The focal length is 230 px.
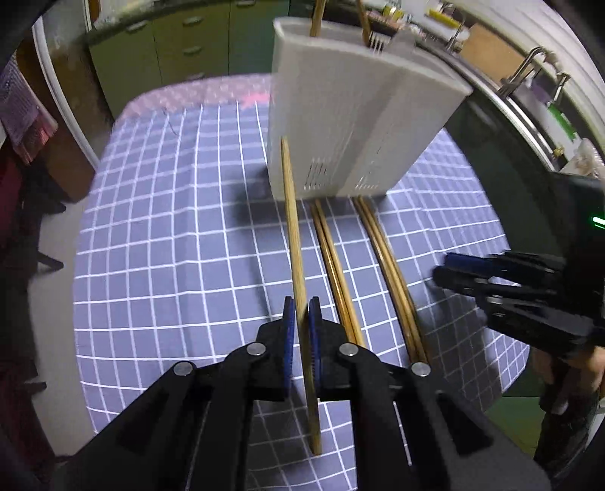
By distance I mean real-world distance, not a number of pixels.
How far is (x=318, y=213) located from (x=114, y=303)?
21.7cm

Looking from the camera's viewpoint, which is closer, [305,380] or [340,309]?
[305,380]

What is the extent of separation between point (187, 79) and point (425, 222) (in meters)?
1.69

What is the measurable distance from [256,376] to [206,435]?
30mm

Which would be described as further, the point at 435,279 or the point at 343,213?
the point at 343,213

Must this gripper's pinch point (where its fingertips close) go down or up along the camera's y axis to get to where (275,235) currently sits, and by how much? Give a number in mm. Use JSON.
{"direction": "up", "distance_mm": 46}

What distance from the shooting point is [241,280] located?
19.0 cm

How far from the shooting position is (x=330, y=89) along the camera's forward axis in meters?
0.11

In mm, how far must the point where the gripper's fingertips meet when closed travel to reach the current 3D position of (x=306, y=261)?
78

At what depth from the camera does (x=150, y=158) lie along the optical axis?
223 mm

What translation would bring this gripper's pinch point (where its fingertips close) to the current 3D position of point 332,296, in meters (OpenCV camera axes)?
(0.028, 0.007, 0.066)

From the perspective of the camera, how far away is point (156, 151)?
0.23 metres

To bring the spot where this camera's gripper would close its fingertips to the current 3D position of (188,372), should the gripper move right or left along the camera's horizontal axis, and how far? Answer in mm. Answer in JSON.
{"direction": "left", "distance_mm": 37}

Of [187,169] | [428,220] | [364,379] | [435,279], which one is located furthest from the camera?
[428,220]

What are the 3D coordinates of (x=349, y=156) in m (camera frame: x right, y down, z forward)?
(0.039, -0.073, 0.174)

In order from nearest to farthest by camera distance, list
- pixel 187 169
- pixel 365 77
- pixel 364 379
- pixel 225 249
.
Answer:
pixel 364 379 < pixel 365 77 < pixel 225 249 < pixel 187 169

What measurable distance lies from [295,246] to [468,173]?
368 millimetres

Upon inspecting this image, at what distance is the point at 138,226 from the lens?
0.626 ft

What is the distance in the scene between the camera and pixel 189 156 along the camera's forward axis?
231 mm

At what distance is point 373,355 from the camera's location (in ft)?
0.24

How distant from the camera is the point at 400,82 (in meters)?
0.10

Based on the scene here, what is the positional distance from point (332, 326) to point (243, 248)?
0.13 m

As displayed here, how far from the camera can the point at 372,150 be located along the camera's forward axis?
0.556 ft

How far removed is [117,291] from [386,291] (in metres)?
0.25

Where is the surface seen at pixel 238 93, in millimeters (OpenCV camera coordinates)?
(-95, -235, 289)

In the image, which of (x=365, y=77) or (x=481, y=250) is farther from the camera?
(x=481, y=250)

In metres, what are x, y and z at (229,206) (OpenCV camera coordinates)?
(-0.068, -0.039, 0.214)
